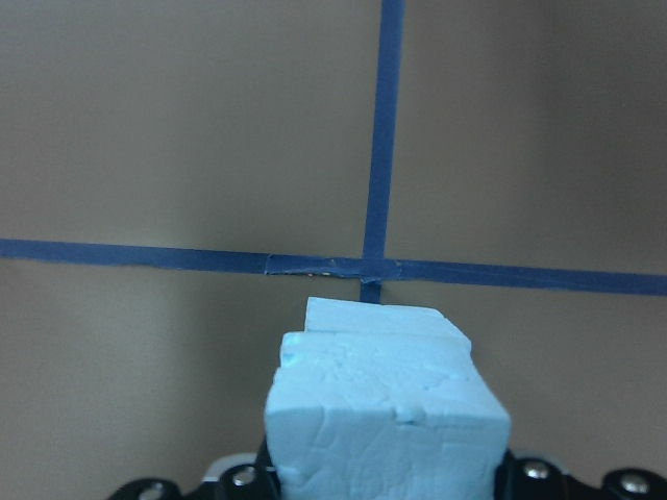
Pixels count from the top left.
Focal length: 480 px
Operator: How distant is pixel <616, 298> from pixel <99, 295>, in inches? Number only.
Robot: 9.7
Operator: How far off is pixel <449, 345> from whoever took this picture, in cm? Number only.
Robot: 15.2
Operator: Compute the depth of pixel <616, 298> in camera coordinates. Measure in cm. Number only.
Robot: 23.0
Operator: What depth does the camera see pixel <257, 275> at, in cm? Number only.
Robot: 22.9
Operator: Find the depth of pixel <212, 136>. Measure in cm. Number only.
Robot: 22.5
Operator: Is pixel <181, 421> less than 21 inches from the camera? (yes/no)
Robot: yes
